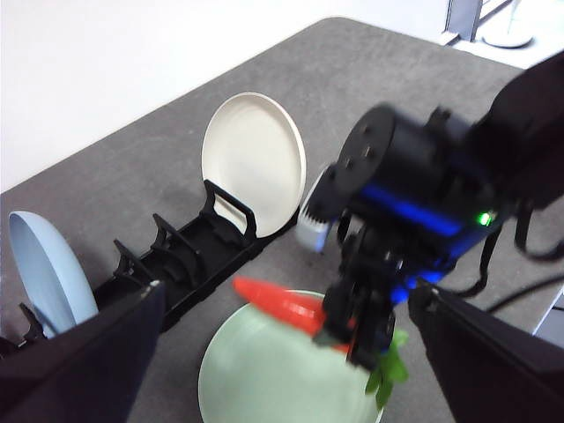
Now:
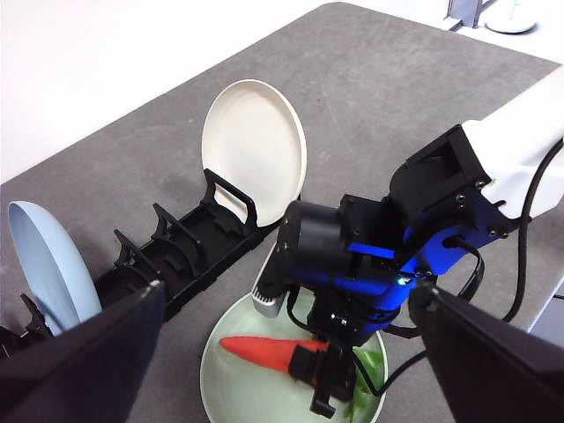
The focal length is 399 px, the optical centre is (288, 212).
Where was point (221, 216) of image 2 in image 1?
[220, 226]
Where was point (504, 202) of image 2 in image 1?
moved
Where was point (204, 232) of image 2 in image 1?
[204, 242]
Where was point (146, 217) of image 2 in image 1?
[146, 227]
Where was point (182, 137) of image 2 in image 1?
[183, 147]
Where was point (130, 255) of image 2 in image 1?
[129, 264]
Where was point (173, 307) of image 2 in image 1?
[171, 316]
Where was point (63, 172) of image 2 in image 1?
[64, 182]
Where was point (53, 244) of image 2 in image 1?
[53, 253]
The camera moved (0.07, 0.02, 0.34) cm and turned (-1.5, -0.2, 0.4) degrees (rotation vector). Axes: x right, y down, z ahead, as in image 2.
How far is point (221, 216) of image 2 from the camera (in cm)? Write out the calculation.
Match in image 1: (220, 226)
Lens distortion: small
Without the rotation = (220, 226) rotated by (1.5, 0.2, -0.4) degrees = (222, 216)
Disparity in x = 222 − 221 = 1 px, too small to triangulate
Depth by eye ≈ 58.2 cm
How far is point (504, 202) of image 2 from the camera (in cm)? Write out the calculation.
Match in image 1: it moved, so can't triangulate
Depth by eye ≈ 25.8 cm
